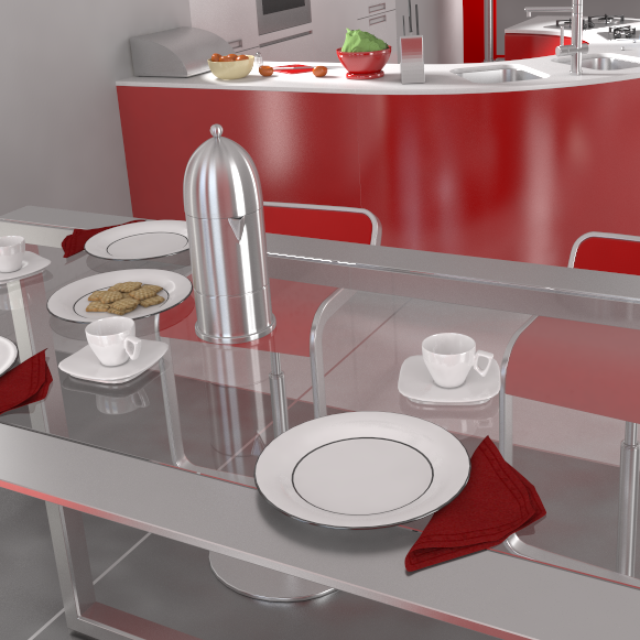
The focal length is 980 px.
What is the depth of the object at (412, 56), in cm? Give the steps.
Endpoints: (410, 35), (413, 83)
Real span ≈ 18.9 cm
Span in pixels = √((413 - 410)² + (83 - 35)²) = 48 px
Depth = focal length × real span / span in pixels = 980 × 18.9 / 48 = 385.9 cm
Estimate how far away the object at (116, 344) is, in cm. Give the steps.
Endpoints: (104, 317), (121, 365)
Real span ≈ 6.4 cm
Span in pixels = √((121 - 104)² + (365 - 317)²) = 51 px
Depth = focal length × real span / span in pixels = 980 × 6.4 / 51 = 123.0 cm
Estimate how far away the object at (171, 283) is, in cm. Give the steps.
Endpoints: (48, 299), (191, 288)
Real span ≈ 21.5 cm
Span in pixels = √((191 - 48)² + (299 - 288)²) = 143 px
Depth = focal length × real span / span in pixels = 980 × 21.5 / 143 = 147.3 cm
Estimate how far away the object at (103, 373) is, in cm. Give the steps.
Endpoints: (58, 365), (164, 353)
Real span ≈ 13.9 cm
Span in pixels = √((164 - 58)² + (365 - 353)²) = 107 px
Depth = focal length × real span / span in pixels = 980 × 13.9 / 107 = 127.3 cm
